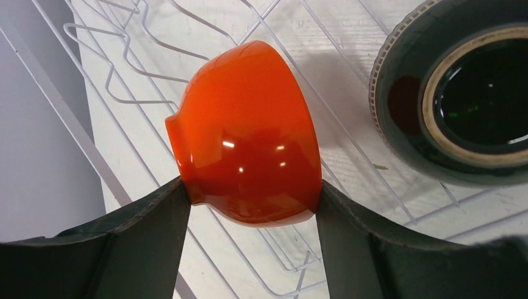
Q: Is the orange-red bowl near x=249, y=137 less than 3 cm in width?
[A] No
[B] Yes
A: A
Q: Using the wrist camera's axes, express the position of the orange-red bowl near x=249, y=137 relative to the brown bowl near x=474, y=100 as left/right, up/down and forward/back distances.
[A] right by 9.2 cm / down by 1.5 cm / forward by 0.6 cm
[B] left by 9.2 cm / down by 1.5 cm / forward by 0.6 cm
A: B
